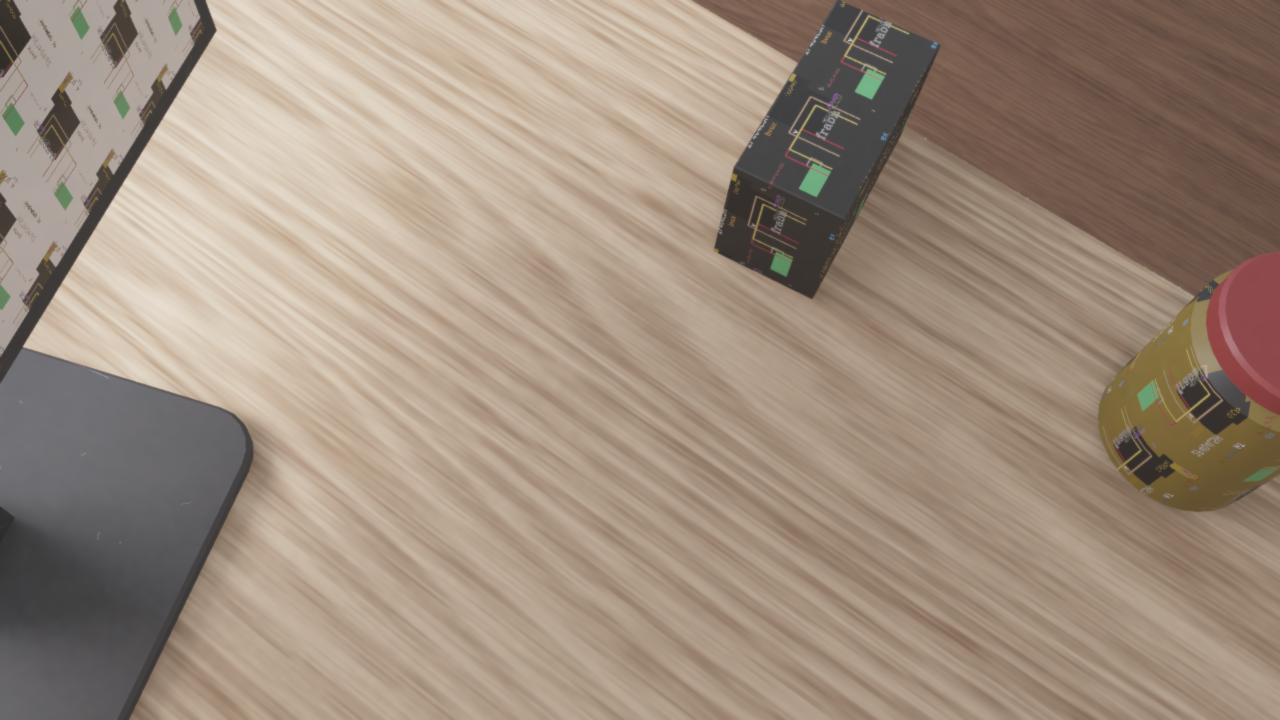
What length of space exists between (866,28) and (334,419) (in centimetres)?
35.2

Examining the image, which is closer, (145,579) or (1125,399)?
(145,579)

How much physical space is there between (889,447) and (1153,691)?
0.171 meters

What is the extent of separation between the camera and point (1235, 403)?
511 mm

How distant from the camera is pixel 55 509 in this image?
55.0cm

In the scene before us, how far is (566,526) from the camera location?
575mm

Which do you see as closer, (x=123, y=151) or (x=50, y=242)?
(x=50, y=242)

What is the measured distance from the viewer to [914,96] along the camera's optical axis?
623 mm

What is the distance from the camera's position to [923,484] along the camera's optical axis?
599 millimetres

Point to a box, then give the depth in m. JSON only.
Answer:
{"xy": [822, 147], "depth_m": 0.589}

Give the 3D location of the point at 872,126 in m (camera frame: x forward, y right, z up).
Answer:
(0.597, 0.120, 0.121)

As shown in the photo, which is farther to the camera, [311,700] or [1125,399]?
[1125,399]

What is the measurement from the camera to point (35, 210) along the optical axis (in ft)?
1.568

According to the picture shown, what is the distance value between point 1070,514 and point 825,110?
0.803ft

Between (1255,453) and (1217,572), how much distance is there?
3.55 inches

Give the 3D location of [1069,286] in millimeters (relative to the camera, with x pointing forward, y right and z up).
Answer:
(659, 245, 42)

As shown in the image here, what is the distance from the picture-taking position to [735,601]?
564 millimetres

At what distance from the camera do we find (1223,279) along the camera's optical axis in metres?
0.538
